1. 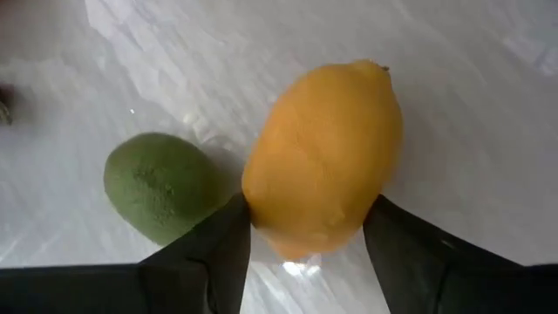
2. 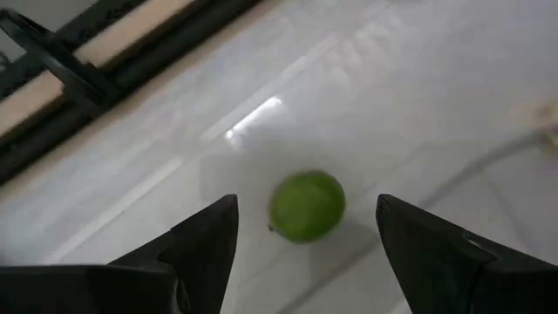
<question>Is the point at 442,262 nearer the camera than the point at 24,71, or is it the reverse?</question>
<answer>The point at 442,262.</answer>
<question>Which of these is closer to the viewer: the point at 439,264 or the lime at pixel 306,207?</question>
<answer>The point at 439,264.</answer>
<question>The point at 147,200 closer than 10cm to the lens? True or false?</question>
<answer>False.</answer>
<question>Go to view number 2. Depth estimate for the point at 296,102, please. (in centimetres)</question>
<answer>21.0cm.</answer>
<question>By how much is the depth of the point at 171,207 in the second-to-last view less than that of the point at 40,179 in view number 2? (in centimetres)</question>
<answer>9.2cm.</answer>
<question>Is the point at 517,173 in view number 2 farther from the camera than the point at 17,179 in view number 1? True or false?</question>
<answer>True.</answer>
